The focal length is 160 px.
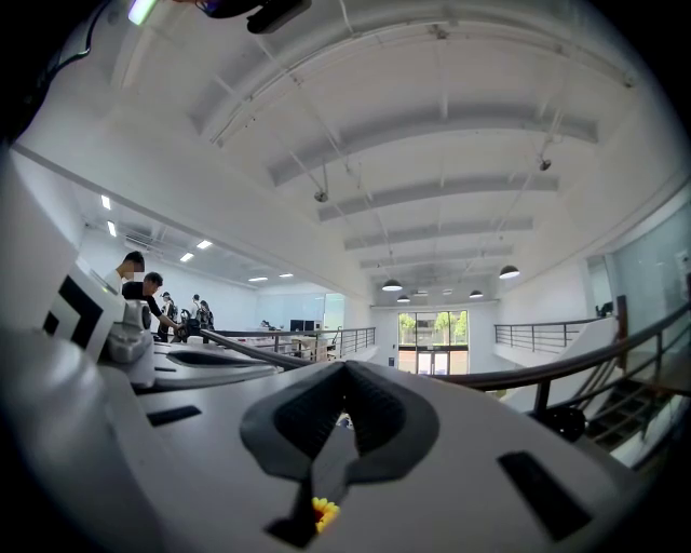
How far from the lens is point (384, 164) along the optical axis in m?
2.581

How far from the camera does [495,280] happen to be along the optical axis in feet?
18.879

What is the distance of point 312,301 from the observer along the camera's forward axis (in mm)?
5913

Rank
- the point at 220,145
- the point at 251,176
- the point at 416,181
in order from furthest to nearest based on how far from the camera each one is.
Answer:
the point at 416,181, the point at 251,176, the point at 220,145

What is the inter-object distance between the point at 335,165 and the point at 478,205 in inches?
139.84

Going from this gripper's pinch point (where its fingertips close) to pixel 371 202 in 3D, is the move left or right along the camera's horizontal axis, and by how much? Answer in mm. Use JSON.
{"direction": "right", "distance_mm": 601}

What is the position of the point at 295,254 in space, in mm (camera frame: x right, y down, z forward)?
(-1030, -490, 3269)

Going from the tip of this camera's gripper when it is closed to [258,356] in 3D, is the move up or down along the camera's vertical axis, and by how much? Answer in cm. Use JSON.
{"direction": "down", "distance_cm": 54.2}

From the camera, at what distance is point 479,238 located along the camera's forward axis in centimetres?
425.7

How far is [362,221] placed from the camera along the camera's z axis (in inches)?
165.52

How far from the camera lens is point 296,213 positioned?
333.5cm

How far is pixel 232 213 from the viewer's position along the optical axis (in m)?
2.008

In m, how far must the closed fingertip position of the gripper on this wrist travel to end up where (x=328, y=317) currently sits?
6.022

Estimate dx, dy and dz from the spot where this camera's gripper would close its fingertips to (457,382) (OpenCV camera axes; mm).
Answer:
(517, 425, 483)

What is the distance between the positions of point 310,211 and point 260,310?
4847 millimetres

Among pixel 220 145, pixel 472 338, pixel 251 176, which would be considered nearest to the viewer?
pixel 220 145

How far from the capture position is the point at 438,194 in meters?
2.986

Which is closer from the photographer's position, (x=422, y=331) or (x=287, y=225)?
(x=287, y=225)

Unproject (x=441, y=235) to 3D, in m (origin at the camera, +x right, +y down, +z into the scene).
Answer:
(2.748, -1.217, 4.270)

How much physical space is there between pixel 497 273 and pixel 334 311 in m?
7.245

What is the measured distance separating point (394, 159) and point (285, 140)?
1824mm

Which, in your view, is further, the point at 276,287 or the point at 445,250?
the point at 276,287

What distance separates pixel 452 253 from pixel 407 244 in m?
1.840

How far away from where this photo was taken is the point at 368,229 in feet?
15.008

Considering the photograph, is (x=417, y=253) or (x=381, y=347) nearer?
(x=417, y=253)

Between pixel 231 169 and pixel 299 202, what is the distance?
1.560m

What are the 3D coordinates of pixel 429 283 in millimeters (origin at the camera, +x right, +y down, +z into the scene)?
(3632, 230, 6690)
